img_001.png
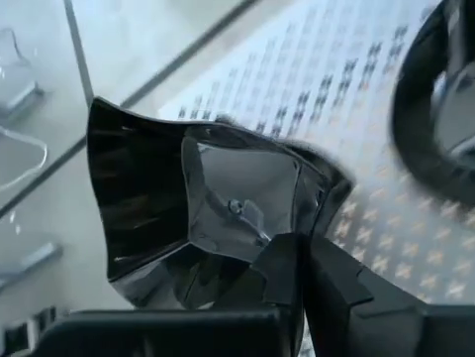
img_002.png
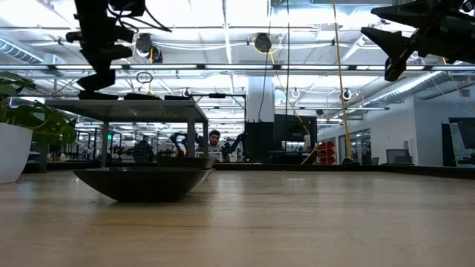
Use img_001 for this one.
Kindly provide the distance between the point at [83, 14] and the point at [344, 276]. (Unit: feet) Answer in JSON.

{"answer_ft": 8.9}

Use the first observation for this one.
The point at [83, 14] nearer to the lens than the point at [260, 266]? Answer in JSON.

{"answer": false}

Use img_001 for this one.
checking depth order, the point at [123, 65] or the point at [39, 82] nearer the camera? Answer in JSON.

{"answer": "point at [123, 65]"}

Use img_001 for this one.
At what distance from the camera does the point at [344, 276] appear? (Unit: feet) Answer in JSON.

{"answer_ft": 0.2}

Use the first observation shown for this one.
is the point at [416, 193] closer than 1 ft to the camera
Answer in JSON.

{"answer": true}

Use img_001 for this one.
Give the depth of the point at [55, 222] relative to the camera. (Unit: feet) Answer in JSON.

{"answer_ft": 5.9}

